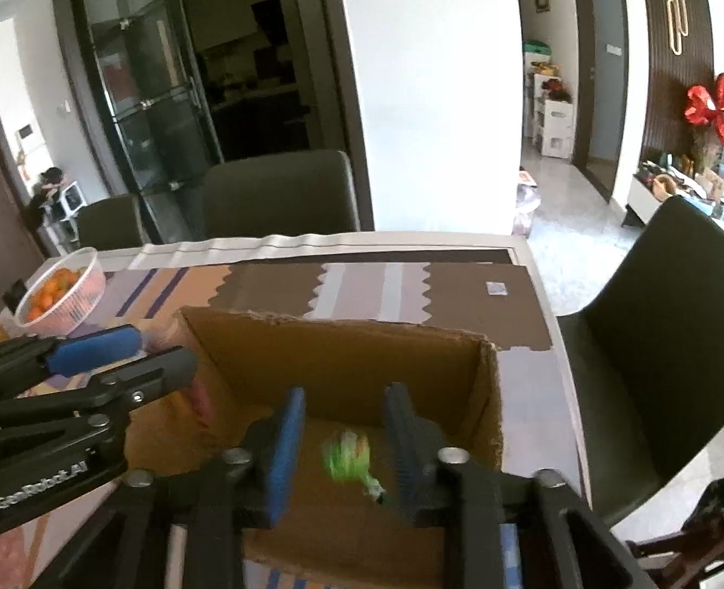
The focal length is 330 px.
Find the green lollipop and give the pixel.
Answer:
(350, 458)

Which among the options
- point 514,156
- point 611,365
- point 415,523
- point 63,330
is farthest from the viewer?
point 514,156

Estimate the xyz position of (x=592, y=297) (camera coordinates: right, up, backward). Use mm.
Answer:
(1148, -8, -1370)

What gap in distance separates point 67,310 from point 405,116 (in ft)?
3.840

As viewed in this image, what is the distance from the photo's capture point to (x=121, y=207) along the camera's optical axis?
0.697 meters

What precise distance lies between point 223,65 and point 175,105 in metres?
2.258

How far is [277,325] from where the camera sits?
218mm

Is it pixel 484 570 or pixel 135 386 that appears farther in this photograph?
pixel 135 386

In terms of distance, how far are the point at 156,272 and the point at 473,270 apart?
58.3cm

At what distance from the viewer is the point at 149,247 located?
66.1 centimetres

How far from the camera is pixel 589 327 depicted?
61.4cm

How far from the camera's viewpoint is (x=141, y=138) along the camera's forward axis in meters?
1.388

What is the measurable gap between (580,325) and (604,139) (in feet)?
9.227

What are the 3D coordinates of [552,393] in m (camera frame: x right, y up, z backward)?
(0.206, -0.104, -0.304)

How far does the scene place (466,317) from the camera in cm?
40.3

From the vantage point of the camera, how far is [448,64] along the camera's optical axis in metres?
0.921

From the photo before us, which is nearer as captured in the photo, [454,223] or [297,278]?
[297,278]

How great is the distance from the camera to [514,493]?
0.064 meters
